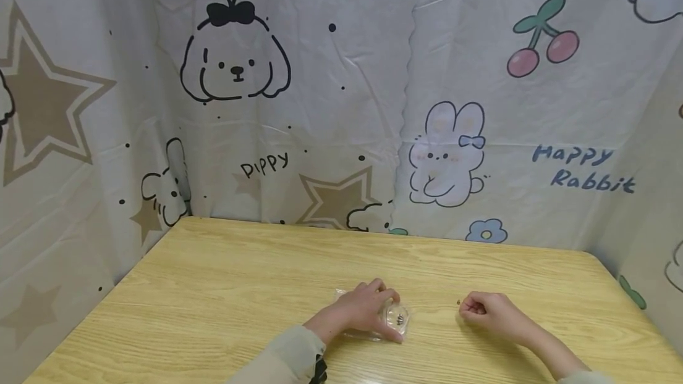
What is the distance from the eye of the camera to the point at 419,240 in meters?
0.72

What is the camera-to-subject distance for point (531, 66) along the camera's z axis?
1.801 ft

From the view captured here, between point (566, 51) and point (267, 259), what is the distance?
69.9cm

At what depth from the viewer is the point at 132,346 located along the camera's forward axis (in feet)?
1.52

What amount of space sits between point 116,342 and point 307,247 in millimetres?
372

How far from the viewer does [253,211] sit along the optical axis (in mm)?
768

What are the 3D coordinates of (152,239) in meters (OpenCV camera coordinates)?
(-0.420, 0.118, 0.668)

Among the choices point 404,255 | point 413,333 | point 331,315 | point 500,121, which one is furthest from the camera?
point 404,255

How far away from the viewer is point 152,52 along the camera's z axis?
598mm

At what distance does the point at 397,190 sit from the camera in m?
0.68

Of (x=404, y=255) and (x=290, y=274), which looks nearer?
(x=290, y=274)

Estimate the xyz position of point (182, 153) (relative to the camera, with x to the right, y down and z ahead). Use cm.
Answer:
(-37.2, -10.1, 71.7)

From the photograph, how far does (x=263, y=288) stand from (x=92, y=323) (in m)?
0.28

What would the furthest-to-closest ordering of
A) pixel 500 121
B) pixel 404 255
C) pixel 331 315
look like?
pixel 404 255, pixel 500 121, pixel 331 315

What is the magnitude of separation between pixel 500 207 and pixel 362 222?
1.031 feet

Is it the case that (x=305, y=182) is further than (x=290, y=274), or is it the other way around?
(x=305, y=182)

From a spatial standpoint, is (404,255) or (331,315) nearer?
(331,315)

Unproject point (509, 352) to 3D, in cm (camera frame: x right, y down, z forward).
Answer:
(26.5, 28.2, 46.8)

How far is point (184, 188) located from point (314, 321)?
54.1 cm

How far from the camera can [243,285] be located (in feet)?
1.91

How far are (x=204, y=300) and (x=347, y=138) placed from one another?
1.441 ft

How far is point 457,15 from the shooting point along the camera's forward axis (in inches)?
20.41

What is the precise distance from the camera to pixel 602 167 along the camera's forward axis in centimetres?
61.9
